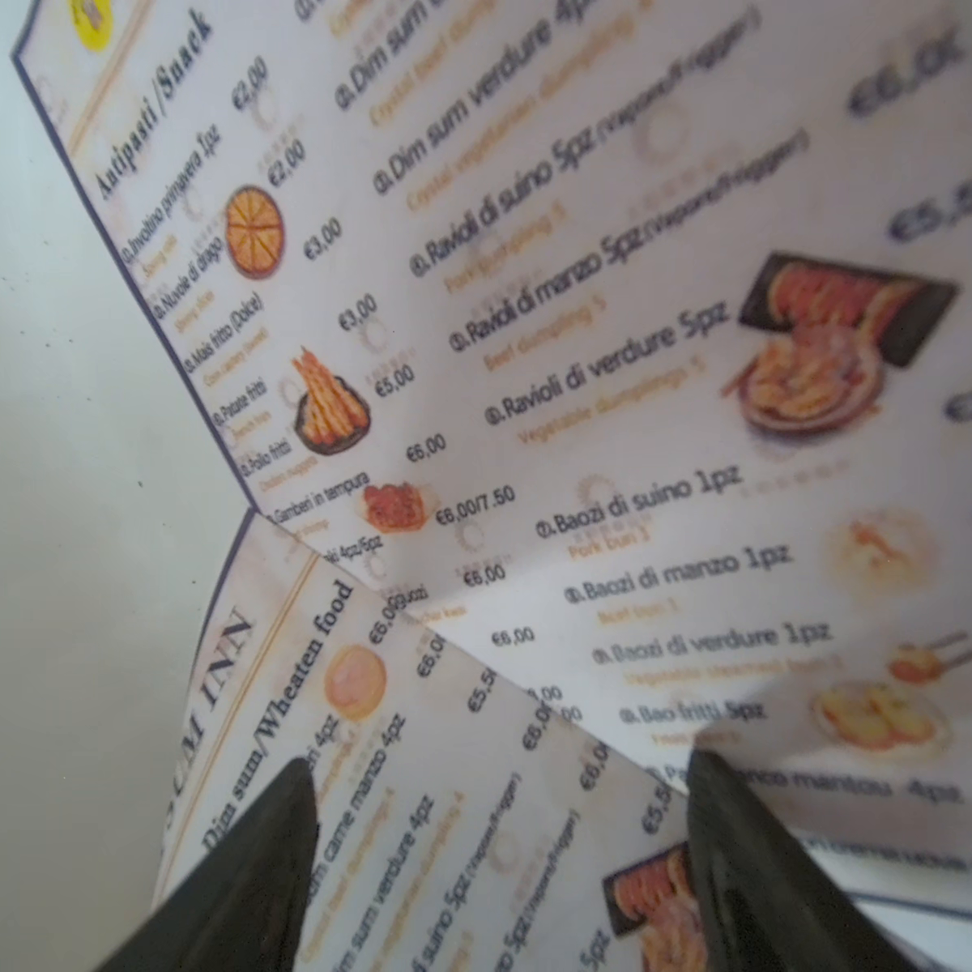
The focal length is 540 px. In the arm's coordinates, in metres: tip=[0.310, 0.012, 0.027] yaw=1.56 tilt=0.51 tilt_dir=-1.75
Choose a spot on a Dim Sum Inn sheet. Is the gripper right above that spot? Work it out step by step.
Dim Sum Inn sheet: at (573, 278)
Spot straight below the gripper: (533, 751)
Gap right in the picture ≈ 0.002 m
Gap up in the picture ≈ 0.079 m
Picture right, in the arm's axes = (cos(yaw), sin(yaw)) = (cos(1.56), sin(1.56)) = (0.011, 1.000)
Picture up, in the arm's axes = (-sin(yaw), cos(yaw)) = (-1.000, 0.011)
Move = gap right * picture right + gap up * picture up = 0.002 * (0.011, 1.000) + 0.079 * (-1.000, 0.011) = (-0.079, 0.003) m
Goal = tip + move = (0.310, 0.012) + (-0.079, 0.003) = (0.231, 0.015) m
Length of the move = sqrt((-0.079)^2 + 0.003^2) = 0.079 m
Lined up (within 0.02 m)? 0.079 >= 0.02, so no
